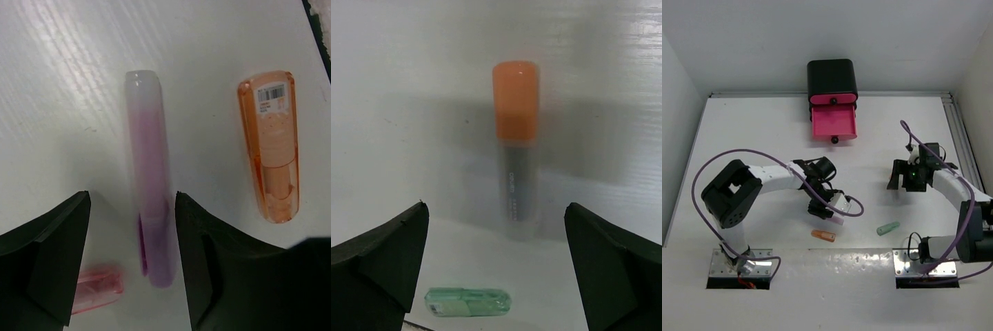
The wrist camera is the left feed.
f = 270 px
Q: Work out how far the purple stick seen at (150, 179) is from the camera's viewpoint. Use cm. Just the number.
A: 14.8
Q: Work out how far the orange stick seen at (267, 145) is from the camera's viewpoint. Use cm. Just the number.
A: 14.1
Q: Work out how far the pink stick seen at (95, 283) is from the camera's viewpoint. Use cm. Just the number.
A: 16.3
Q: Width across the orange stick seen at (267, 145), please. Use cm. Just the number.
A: 2.6
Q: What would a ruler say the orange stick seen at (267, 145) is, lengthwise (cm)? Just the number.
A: 8.3
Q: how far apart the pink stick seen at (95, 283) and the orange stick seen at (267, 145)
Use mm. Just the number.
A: 127
